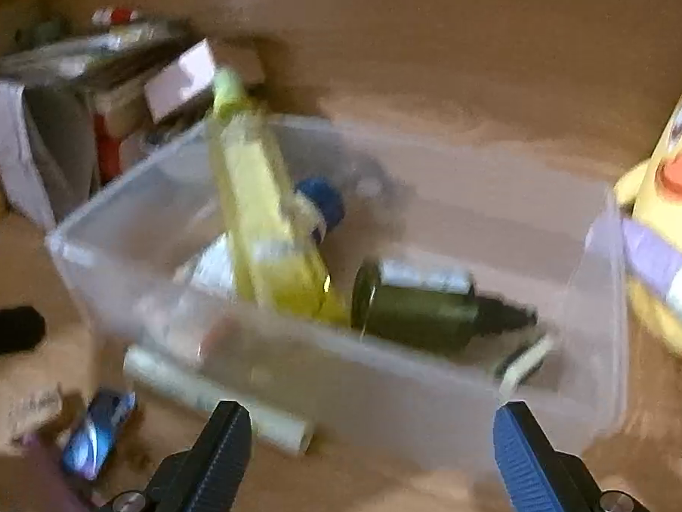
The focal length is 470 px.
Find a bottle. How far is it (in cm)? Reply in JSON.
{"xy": [429, 320], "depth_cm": 20.7}
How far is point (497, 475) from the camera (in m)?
0.17
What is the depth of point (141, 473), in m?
0.19
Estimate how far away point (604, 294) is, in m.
0.19
